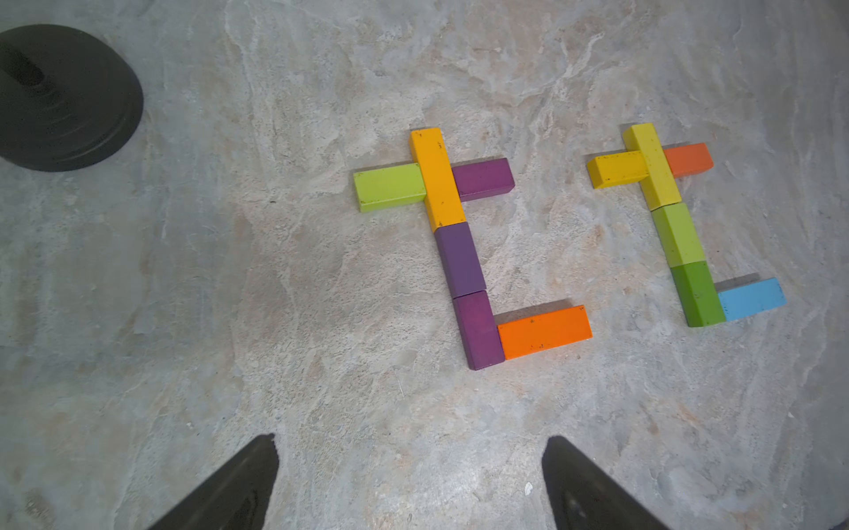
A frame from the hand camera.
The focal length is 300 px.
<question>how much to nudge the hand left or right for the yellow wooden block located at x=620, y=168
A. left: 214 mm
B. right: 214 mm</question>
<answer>B</answer>
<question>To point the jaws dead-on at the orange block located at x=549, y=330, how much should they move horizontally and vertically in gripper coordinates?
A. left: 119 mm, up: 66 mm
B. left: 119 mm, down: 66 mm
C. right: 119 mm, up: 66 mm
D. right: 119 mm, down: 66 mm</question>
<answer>D</answer>
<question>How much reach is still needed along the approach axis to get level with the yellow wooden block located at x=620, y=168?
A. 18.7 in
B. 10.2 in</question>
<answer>B</answer>
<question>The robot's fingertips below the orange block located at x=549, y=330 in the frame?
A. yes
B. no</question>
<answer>A</answer>
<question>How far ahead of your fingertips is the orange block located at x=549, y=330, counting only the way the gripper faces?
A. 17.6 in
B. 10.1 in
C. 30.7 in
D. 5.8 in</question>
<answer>D</answer>
